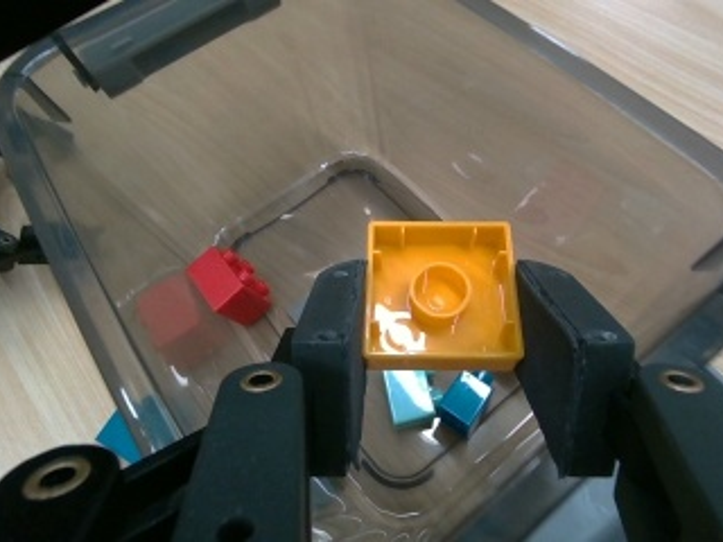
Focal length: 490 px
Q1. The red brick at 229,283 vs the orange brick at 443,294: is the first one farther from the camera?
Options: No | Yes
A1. Yes

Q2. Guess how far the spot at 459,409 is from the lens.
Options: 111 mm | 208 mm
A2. 208 mm

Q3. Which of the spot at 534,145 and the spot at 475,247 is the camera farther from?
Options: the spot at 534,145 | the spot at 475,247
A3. the spot at 534,145

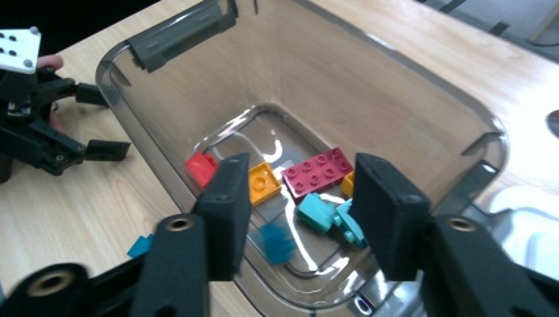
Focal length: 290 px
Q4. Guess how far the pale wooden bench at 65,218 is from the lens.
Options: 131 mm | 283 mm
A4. 283 mm

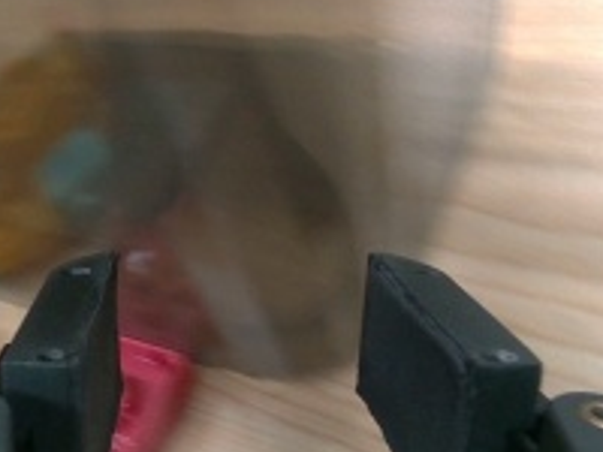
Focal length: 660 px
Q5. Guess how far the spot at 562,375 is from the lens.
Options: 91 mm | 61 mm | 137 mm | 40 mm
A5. 137 mm

